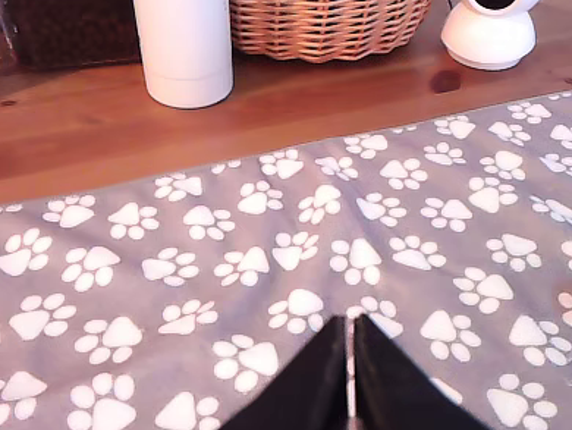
Operator: Need to know the nearer one: point (229, 248) or point (11, 27).
Robot: Point (229, 248)
Operator: What's farther from the viewpoint: point (411, 423) or point (341, 138)?
Robot: Point (341, 138)
Operator: For point (236, 88) and point (236, 165), whose distance to the camera is larger?
Robot: Point (236, 88)
Operator: Tell me the distance from the camera to point (417, 348). (Unit: cm)
Robot: Approximately 35.3 centimeters
Operator: How far apart, point to point, are point (417, 348) and point (229, 248) in cm?
Robot: Approximately 12.5 centimeters
